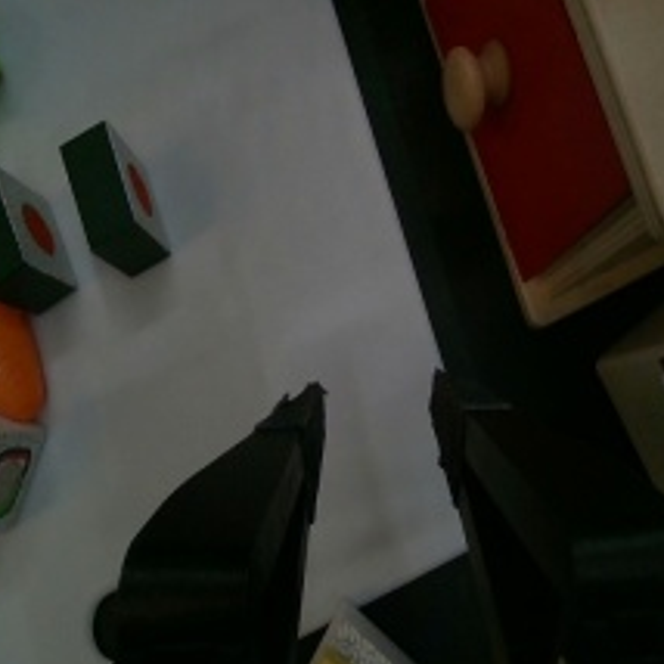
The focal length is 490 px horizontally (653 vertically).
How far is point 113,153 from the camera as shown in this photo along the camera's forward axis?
215 mm

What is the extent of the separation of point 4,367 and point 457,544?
0.23m

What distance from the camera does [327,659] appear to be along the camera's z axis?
0.732 feet

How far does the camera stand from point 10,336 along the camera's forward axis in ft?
0.78

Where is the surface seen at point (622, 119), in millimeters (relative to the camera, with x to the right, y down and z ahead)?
(85, -47, 139)

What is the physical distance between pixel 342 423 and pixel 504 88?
0.447 ft

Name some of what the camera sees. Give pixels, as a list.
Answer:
- white mat (268,290)

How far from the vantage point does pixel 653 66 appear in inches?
5.46

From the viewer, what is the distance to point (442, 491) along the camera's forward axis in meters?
0.24

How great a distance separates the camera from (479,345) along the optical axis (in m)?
0.25

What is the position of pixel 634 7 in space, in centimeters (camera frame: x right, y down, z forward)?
(9.0, -7.2, 14.0)

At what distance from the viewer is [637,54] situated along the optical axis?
139mm

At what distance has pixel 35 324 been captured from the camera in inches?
10.02
